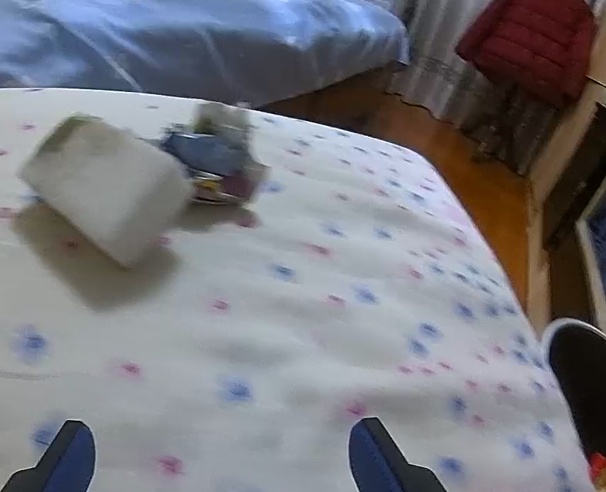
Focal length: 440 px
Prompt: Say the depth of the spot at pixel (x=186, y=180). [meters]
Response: 0.192 m

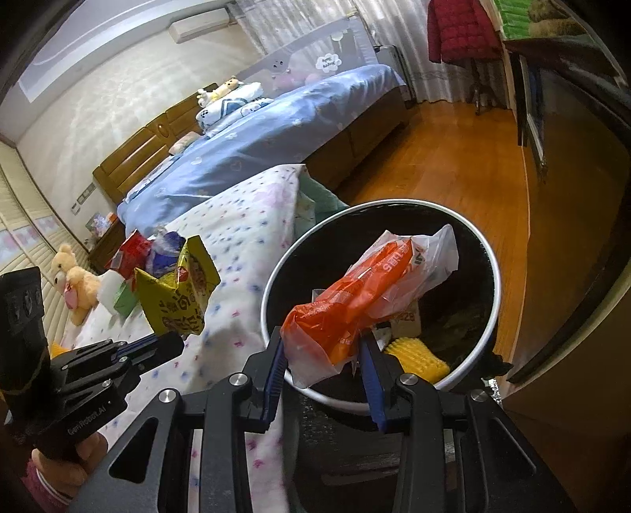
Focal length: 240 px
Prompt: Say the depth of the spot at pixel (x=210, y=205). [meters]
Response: 0.383 m

